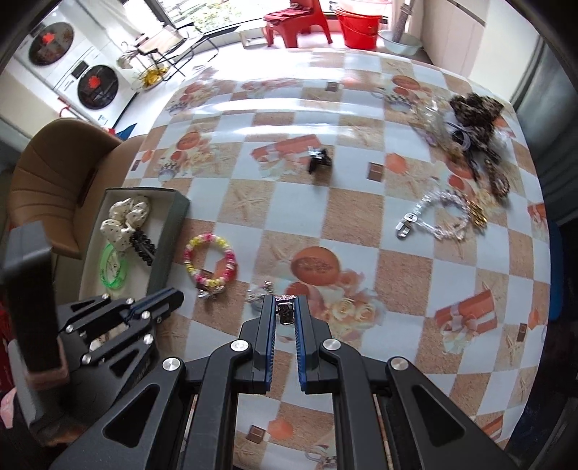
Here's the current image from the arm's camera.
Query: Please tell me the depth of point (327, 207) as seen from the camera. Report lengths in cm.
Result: Its depth is about 24.6 centimeters.
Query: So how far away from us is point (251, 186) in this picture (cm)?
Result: Roughly 27.6 centimeters from the viewpoint.
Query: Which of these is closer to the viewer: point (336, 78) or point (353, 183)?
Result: Point (353, 183) sits closer.
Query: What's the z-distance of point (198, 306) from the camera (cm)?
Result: That's 25.3 centimeters.
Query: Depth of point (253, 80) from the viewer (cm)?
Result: Point (253, 80) sits about 32.9 centimeters away.
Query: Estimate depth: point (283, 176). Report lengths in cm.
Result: Roughly 26.9 centimeters.
